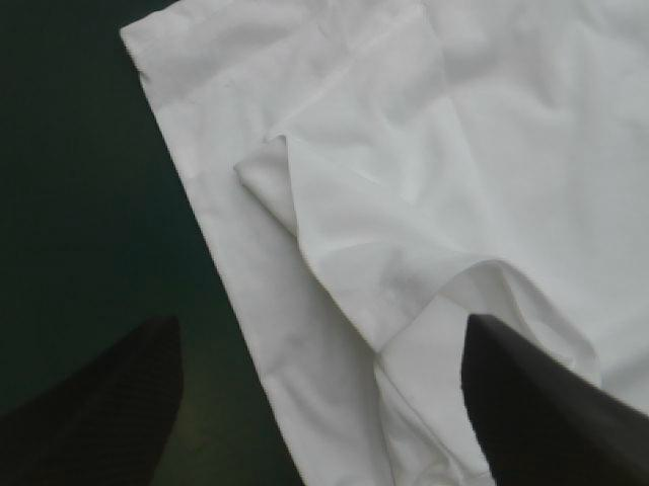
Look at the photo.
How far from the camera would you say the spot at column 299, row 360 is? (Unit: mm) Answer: 275
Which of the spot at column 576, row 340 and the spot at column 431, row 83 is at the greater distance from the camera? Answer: spot at column 431, row 83
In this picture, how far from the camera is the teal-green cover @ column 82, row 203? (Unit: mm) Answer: 305
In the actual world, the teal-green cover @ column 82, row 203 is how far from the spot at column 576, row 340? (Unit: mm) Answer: 282
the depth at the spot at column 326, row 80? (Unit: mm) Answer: 292
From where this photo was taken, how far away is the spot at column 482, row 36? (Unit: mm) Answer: 283
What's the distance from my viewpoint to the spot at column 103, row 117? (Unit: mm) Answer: 310
